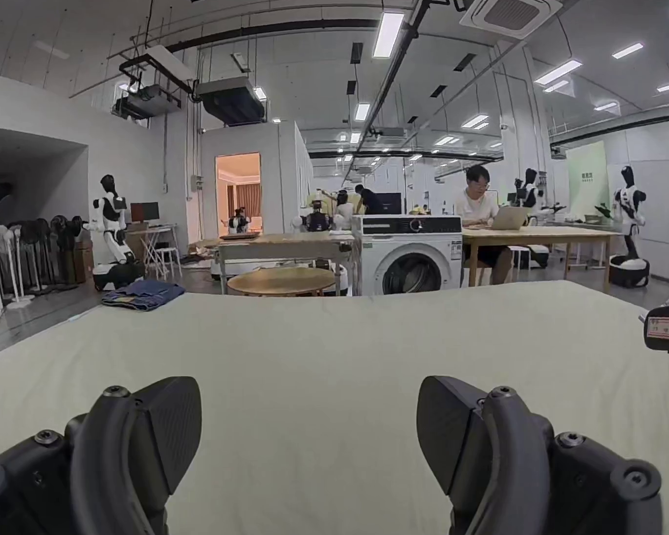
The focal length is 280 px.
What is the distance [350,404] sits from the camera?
0.42 m

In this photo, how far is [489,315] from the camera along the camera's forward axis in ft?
2.50

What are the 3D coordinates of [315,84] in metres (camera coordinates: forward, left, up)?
(7.687, 0.483, 5.878)

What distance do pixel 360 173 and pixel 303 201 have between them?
2165 millimetres

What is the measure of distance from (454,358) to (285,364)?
1.153 ft

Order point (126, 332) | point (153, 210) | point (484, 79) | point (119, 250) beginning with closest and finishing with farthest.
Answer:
point (126, 332)
point (119, 250)
point (153, 210)
point (484, 79)

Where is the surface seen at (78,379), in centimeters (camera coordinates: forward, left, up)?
(35.6, 49.0, -23.2)

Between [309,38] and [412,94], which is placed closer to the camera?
[309,38]

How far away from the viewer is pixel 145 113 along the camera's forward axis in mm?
4474

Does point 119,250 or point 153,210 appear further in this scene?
point 153,210

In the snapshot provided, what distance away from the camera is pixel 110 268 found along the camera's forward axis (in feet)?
9.02

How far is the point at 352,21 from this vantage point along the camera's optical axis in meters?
2.95

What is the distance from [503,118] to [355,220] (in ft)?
22.05

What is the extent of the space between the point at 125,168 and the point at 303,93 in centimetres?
617.9

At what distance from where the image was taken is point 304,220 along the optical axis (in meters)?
2.90

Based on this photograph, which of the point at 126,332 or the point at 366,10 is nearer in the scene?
the point at 126,332

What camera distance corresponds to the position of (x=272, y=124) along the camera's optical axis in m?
5.84

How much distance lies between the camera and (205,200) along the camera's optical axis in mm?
5990

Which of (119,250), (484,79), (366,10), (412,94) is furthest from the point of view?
(412,94)

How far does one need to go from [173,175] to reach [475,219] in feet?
19.17

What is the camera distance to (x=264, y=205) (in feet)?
20.28

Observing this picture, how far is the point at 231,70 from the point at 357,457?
8.50 metres

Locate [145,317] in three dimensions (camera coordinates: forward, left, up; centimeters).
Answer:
(72.4, 58.2, -16.4)
